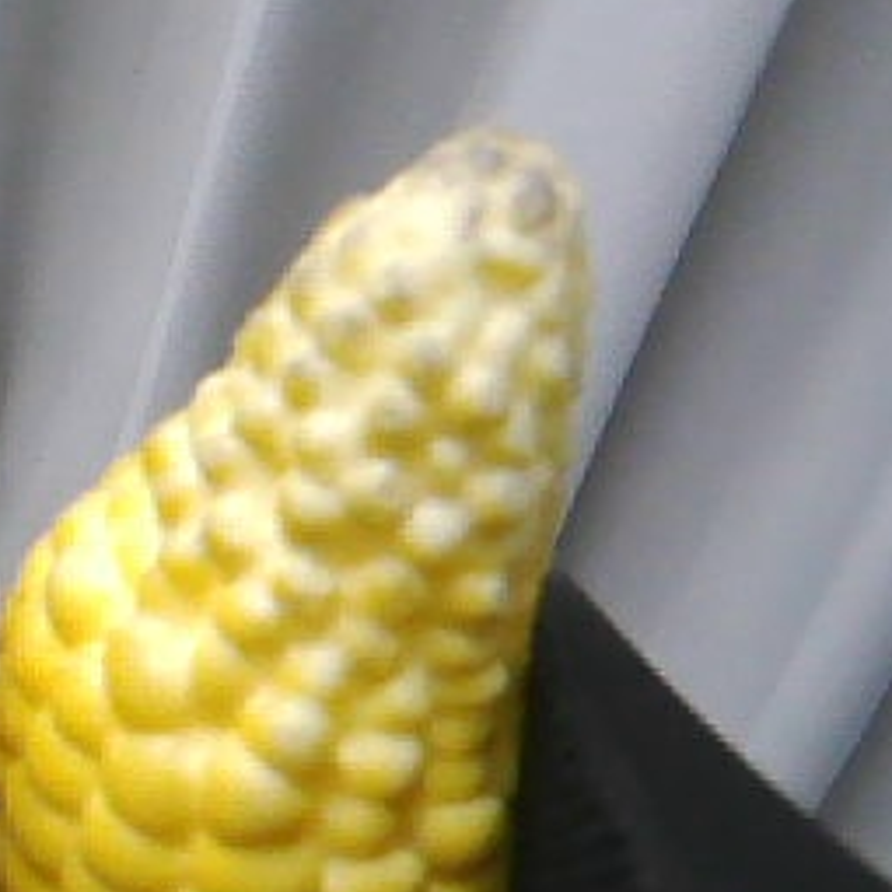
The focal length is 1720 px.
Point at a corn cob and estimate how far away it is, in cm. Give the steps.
Pixel: (250, 757)
Edge pixels: (3, 616), (519, 693)
Apparent size = sqrt((519 - 3)^2 + (693 - 616)^2) = 522 px
Real size: about 3.1 cm
Distance = focal length * real size / apparent size = 1720 * 3.1 / 522 = 10.2 cm
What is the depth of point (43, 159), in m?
0.706
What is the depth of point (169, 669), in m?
0.095
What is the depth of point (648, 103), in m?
0.553
